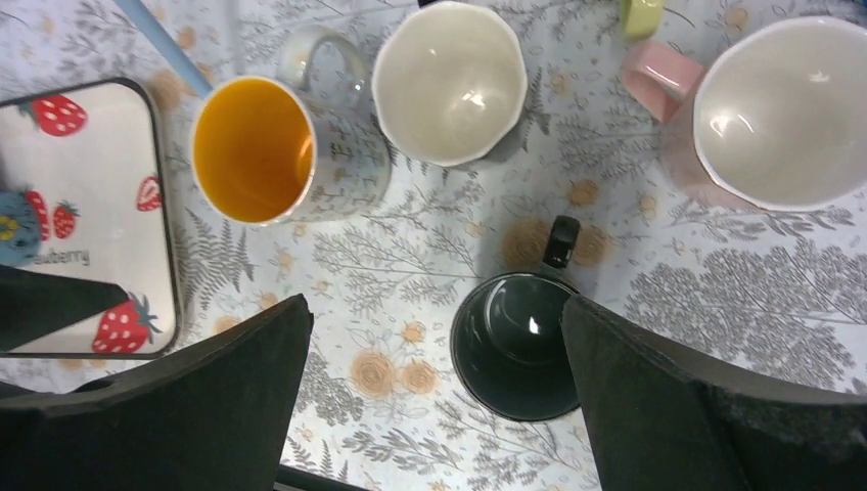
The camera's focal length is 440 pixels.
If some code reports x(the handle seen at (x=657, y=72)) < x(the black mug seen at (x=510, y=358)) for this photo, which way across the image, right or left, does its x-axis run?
left

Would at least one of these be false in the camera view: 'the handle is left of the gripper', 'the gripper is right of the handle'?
yes

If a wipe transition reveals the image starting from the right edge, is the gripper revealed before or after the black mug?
after

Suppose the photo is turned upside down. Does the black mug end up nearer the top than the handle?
yes

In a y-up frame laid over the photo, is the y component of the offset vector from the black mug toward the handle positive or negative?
positive

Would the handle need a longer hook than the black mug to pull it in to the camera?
no

